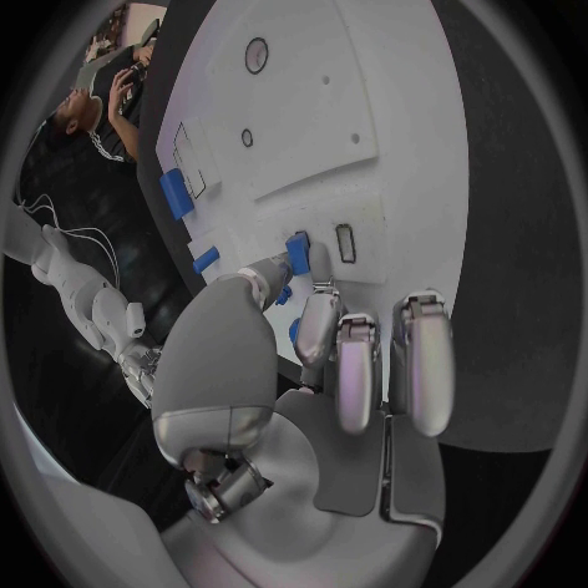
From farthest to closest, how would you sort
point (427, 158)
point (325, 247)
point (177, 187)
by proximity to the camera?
point (177, 187) → point (325, 247) → point (427, 158)

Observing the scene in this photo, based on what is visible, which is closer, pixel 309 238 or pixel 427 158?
pixel 427 158

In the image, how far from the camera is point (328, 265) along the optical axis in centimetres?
12.1

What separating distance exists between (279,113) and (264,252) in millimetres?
100

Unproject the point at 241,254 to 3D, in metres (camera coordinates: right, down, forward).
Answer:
(-0.065, -0.039, 0.203)

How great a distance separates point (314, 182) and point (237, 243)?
0.121 m

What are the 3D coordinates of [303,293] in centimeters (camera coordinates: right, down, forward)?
(1.0, -0.1, 17.4)

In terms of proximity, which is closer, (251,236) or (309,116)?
(309,116)

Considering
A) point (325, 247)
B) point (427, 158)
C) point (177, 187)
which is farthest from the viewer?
point (177, 187)

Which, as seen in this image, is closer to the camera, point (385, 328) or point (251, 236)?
point (385, 328)

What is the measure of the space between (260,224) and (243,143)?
59mm

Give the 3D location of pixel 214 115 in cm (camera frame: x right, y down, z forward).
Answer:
(-7.6, -13.7, 11.8)

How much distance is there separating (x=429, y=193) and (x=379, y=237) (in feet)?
0.122

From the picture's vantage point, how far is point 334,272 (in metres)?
0.129

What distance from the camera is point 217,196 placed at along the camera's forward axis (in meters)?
0.176

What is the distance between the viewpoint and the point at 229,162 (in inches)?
5.54

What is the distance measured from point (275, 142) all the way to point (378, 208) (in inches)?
3.01

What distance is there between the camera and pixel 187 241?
0.303 meters

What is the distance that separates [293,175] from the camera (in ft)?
0.347

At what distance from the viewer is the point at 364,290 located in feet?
0.425

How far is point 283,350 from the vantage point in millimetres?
271

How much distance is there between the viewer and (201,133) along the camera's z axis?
0.439 ft

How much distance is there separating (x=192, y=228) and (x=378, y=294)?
11.37 inches
